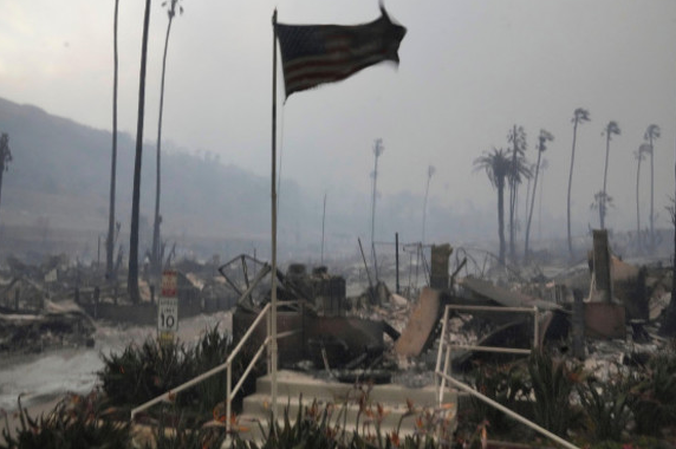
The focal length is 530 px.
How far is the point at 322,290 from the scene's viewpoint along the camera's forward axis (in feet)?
31.8

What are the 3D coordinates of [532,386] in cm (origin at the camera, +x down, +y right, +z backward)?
(207, 248, -695)

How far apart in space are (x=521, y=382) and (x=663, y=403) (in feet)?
5.84

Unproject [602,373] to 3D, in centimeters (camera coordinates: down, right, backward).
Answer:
(263, 465, -961)

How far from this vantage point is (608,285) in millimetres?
12564

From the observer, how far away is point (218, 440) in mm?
4773

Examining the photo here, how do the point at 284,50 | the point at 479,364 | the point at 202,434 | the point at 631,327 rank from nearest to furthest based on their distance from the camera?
the point at 202,434 → the point at 284,50 → the point at 479,364 → the point at 631,327

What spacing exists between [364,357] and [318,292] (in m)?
1.55

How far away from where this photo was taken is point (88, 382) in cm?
1063

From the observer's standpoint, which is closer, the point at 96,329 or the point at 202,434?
the point at 202,434

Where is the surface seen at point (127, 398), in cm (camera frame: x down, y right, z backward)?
(267, -324, -817)

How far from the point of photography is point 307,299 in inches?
384

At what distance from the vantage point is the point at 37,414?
856 cm

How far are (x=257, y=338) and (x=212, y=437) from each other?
13.3 ft

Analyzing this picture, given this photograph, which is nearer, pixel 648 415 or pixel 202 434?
pixel 202 434

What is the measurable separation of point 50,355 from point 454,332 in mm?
9399

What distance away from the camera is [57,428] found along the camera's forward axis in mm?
4892

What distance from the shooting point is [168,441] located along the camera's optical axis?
4639mm

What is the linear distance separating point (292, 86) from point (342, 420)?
163 inches

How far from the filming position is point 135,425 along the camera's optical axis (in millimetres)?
6967

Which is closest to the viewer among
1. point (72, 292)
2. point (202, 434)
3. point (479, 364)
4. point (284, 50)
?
point (202, 434)

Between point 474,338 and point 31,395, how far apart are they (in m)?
8.76

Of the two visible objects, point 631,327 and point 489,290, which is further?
point 631,327
